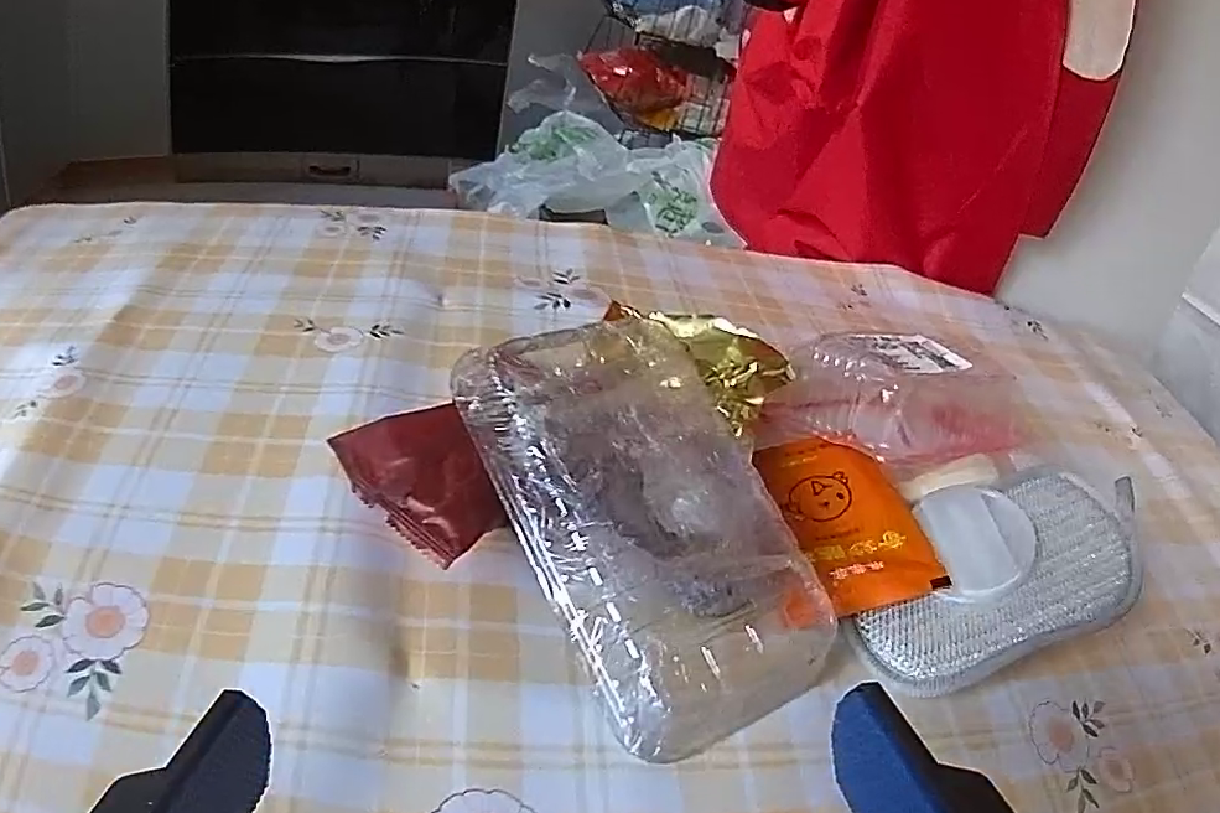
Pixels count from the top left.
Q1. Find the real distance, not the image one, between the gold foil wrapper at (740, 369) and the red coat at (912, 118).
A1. approximately 34.5 centimeters

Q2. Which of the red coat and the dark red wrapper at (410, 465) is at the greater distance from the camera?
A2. the red coat

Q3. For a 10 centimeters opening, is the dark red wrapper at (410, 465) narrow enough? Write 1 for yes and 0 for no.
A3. 1

